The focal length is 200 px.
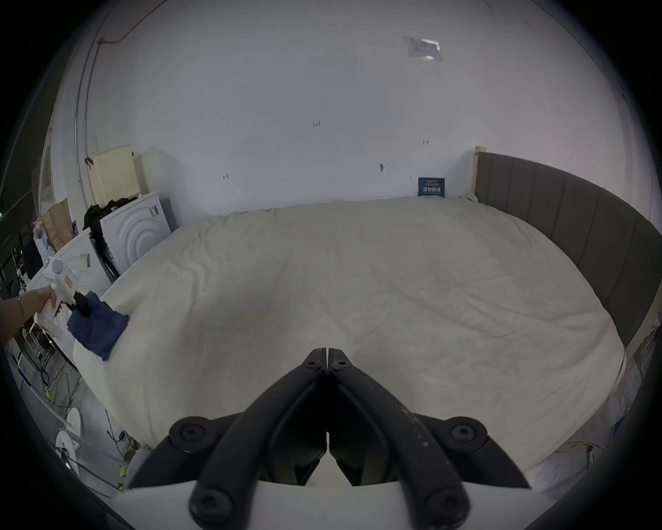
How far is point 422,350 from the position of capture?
273mm

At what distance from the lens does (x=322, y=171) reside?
1.035 m

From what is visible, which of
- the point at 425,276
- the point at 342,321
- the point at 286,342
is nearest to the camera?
the point at 286,342

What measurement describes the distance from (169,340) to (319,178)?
3.408ft

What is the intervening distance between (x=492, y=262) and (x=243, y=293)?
25.56 inches

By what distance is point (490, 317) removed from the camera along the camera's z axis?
28.8 cm

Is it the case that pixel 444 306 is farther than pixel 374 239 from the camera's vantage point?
No

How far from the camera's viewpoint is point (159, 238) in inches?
41.84

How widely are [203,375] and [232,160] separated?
3.963 ft

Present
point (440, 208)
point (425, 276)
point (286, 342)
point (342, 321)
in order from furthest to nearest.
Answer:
point (440, 208) → point (425, 276) → point (342, 321) → point (286, 342)

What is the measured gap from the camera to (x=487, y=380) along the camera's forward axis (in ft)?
0.655

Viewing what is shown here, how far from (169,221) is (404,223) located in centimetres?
170.3

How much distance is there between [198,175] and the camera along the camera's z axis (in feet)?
3.521

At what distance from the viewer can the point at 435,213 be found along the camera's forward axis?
29.05 inches

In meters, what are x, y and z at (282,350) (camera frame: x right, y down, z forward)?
(-0.083, 0.143, 0.304)

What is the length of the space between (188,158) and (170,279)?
1035 mm

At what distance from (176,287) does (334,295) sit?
0.494 m

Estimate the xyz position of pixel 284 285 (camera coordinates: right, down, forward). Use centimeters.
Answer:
(-10.9, 4.6, 44.9)

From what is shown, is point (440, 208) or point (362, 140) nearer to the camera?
point (440, 208)

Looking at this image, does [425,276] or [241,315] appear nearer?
[241,315]

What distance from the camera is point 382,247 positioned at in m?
0.546

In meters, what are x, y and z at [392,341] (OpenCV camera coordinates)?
(0.102, 0.125, 0.299)

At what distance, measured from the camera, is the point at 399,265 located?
18.28 inches
